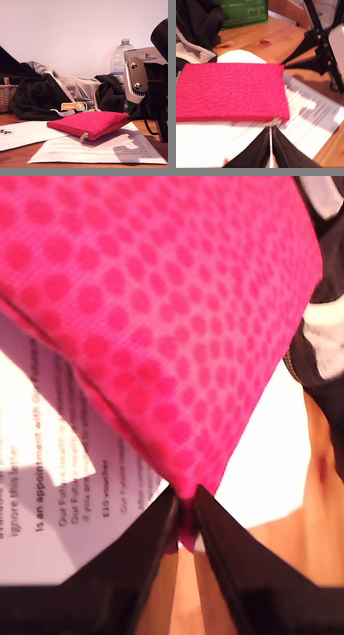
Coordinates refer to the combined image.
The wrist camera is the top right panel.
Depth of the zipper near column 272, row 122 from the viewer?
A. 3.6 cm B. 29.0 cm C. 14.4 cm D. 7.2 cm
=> B
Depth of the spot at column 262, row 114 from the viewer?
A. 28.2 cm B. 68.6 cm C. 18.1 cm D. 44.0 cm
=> A
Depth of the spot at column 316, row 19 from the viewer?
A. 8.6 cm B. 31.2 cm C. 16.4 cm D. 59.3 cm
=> B
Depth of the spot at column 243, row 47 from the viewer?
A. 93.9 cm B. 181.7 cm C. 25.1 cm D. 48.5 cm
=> D
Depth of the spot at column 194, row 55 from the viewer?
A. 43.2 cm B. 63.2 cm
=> A
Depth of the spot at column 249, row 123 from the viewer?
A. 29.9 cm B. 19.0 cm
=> A
